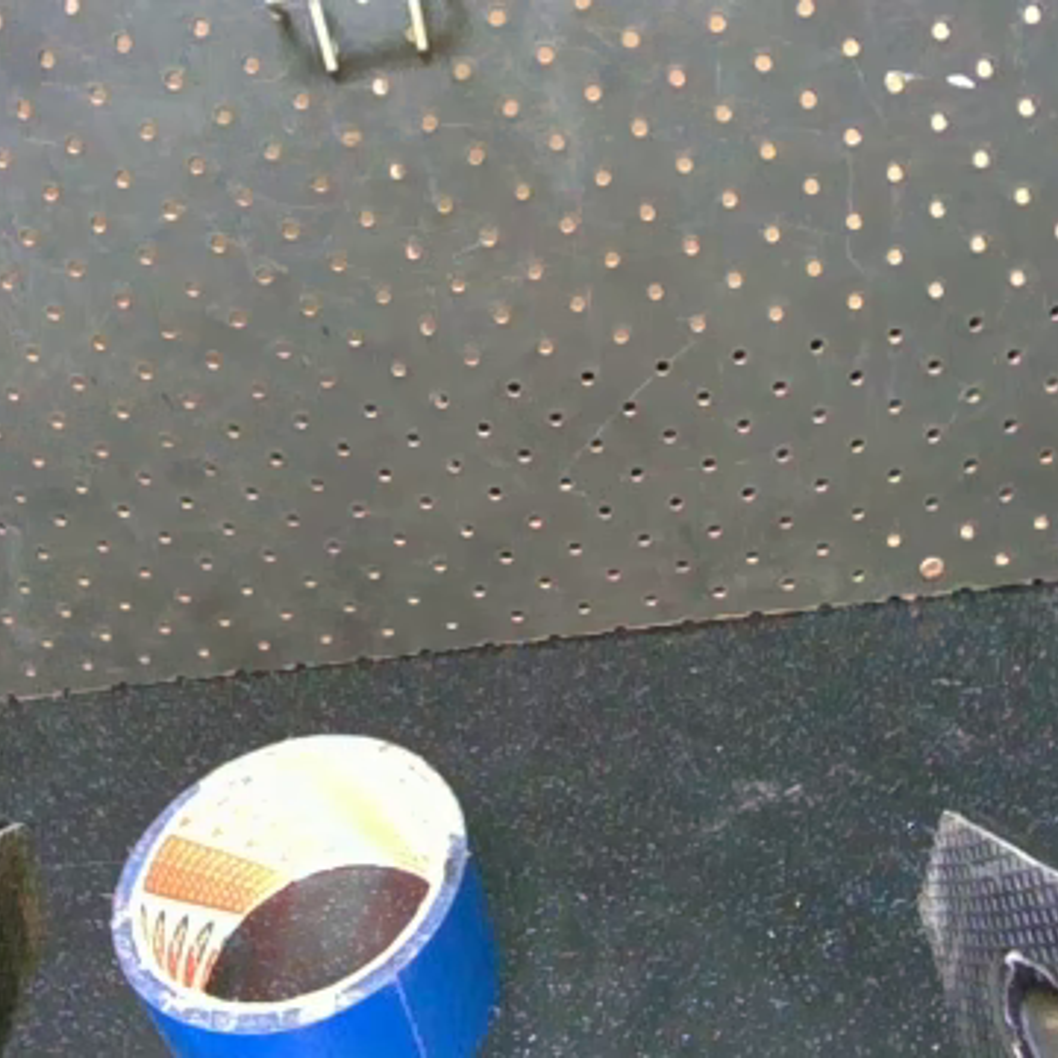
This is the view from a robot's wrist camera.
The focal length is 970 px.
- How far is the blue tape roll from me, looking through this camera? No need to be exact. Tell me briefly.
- Around 218 mm.
